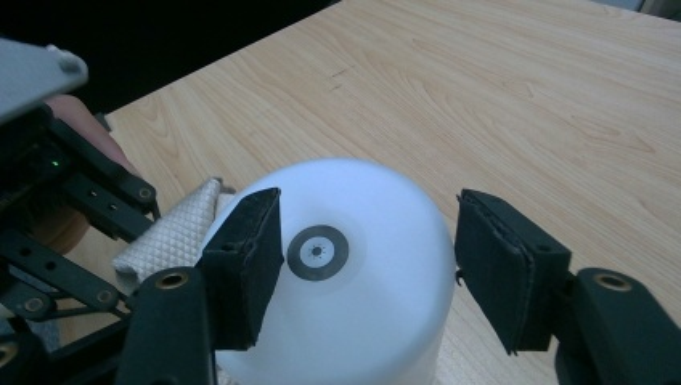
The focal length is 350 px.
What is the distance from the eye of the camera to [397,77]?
361mm

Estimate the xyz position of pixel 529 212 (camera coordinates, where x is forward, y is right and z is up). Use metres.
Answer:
(0.238, 0.130, -0.013)

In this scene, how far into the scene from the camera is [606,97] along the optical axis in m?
0.295

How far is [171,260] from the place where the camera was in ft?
0.469

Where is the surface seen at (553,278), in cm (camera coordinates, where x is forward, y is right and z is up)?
(6.6, 4.1, -1.6)

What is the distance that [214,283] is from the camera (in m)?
0.068

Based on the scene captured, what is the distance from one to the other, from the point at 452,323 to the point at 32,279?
0.206 m

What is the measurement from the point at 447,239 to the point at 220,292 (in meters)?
0.062

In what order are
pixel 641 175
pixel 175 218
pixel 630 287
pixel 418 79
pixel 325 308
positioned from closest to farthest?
1. pixel 630 287
2. pixel 325 308
3. pixel 175 218
4. pixel 641 175
5. pixel 418 79

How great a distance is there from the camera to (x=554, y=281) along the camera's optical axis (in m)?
0.066

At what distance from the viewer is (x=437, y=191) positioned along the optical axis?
0.859ft

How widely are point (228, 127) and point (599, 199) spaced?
32.1 cm

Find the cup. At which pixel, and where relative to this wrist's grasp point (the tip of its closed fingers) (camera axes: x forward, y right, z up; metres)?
[354, 273], offset (-0.008, -0.005, -0.016)

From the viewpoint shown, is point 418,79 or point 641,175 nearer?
point 641,175

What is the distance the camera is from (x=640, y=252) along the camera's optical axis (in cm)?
20.9

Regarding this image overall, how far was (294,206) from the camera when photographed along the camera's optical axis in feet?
0.406

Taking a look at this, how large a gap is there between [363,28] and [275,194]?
40.6cm

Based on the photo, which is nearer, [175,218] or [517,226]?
[517,226]
